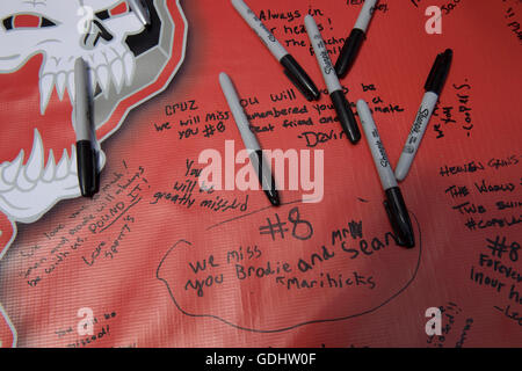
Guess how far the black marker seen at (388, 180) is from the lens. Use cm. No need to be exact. 22 cm
